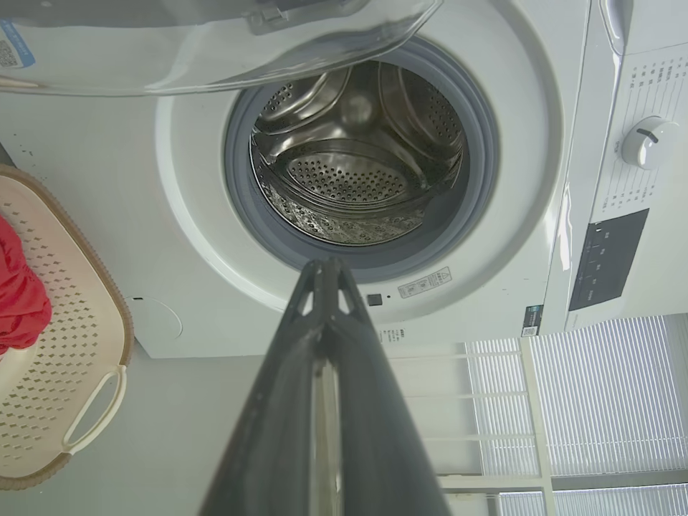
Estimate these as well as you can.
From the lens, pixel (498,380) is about 1749 mm away.
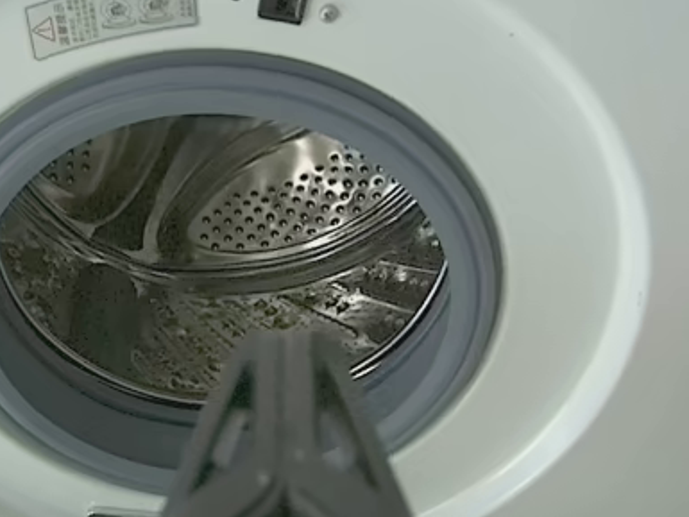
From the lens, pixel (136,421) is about 642 mm away.
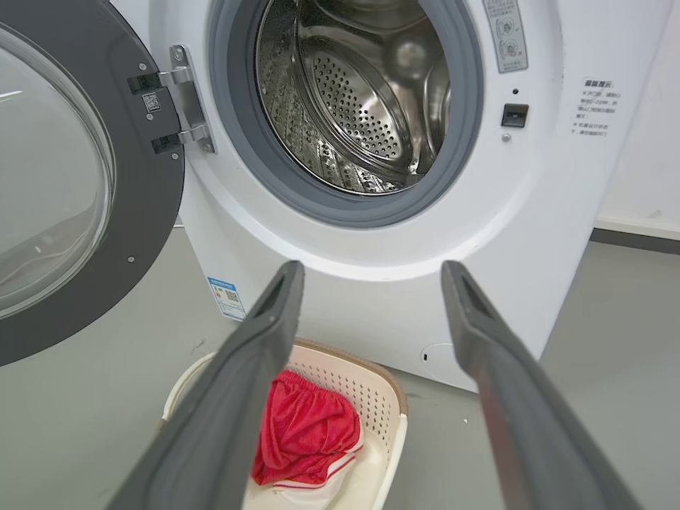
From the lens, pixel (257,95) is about 528 mm away.
